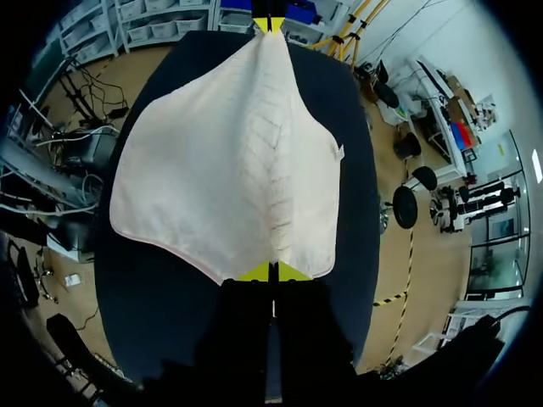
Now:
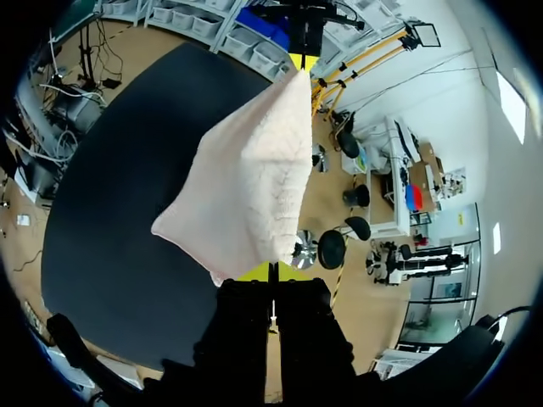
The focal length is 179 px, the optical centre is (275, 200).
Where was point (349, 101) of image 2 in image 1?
[366, 52]
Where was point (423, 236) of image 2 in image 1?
[471, 174]
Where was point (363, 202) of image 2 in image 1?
[416, 150]
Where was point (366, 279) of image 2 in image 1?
[434, 230]
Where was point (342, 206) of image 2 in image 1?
[397, 160]
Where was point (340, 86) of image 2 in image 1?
[354, 38]
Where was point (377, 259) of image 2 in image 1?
[439, 206]
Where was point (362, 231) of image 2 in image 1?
[429, 181]
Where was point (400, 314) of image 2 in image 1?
[466, 261]
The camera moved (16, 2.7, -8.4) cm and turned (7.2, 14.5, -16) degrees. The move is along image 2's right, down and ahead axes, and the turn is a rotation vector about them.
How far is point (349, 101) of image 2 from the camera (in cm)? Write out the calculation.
In image 1: (366, 52)
Lens distortion: too large to triangulate
Depth by eye ≈ 204.5 cm
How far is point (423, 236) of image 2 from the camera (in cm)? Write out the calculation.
In image 1: (471, 174)
Lens distortion: too large to triangulate
Depth by eye ≈ 382.3 cm
